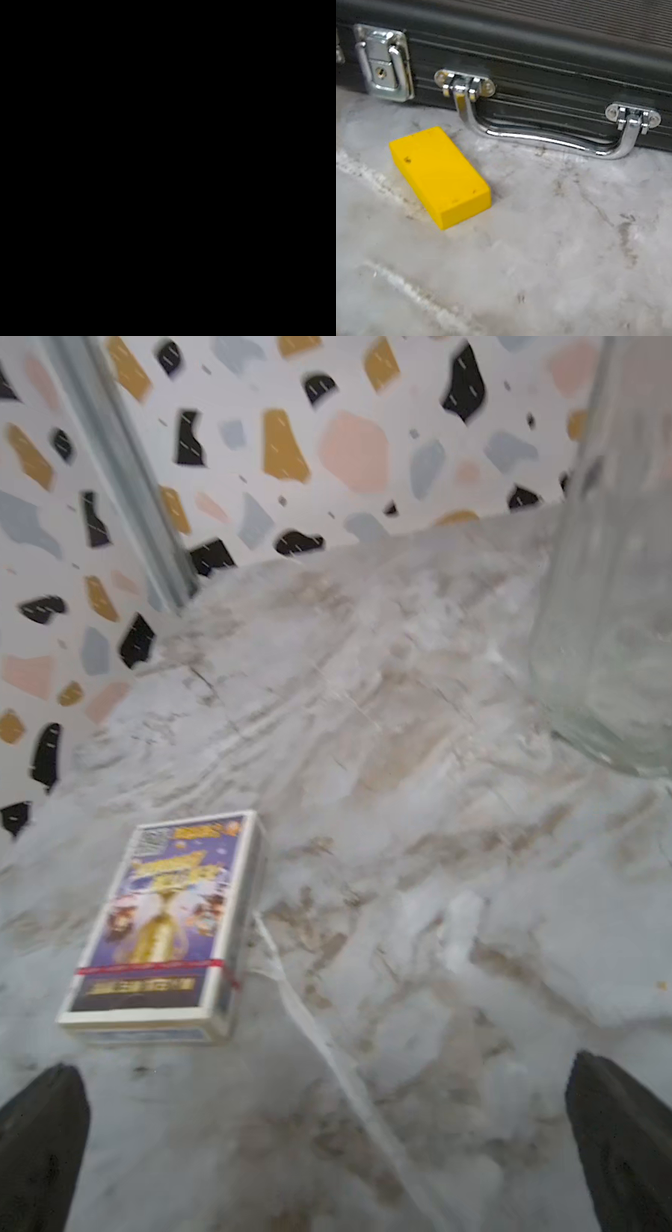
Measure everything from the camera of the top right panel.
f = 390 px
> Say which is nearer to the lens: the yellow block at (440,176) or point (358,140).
the yellow block at (440,176)
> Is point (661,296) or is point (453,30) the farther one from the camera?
point (453,30)
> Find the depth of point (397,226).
22.5 centimetres
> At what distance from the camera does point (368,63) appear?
26.1 centimetres
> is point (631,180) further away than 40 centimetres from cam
no
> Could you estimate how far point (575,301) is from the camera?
19.0 centimetres
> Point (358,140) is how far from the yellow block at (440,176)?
6.6 centimetres
